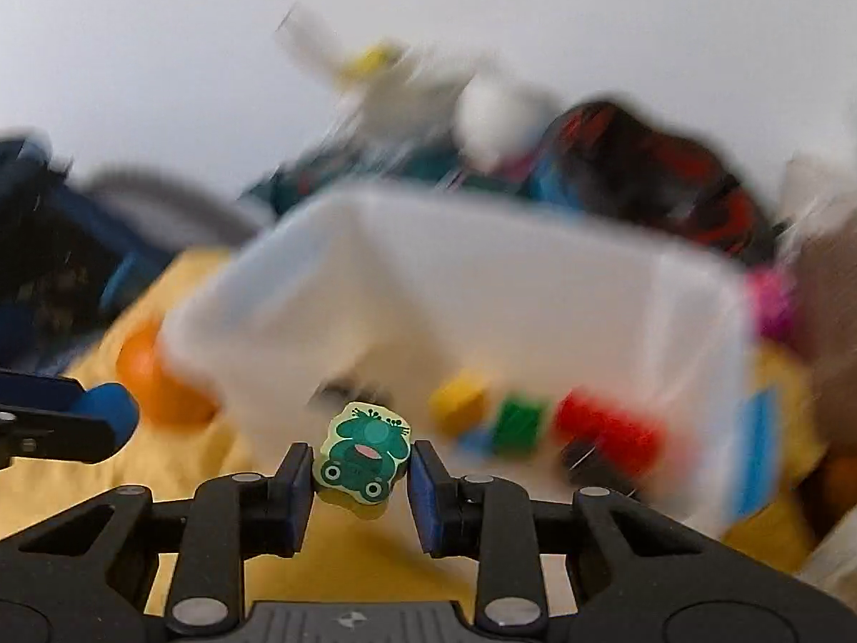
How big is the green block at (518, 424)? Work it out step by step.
True span ≈ 4.0 cm
Opposite edges: (510, 454), (526, 399)
Span in the image = √((526 - 510)² + (454 - 399)²) = 57 px
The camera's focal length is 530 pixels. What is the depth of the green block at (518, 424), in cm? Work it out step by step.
Depth = focal length × true span / span in the image = 530 × 4.0 / 57 = 37.2 cm
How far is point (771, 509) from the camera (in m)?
0.23
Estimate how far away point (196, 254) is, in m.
0.55
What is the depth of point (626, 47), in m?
0.46
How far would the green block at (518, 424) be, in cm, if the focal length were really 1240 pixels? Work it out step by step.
Depth = focal length × true span / span in the image = 1240 × 4.0 / 57 = 87.0 cm
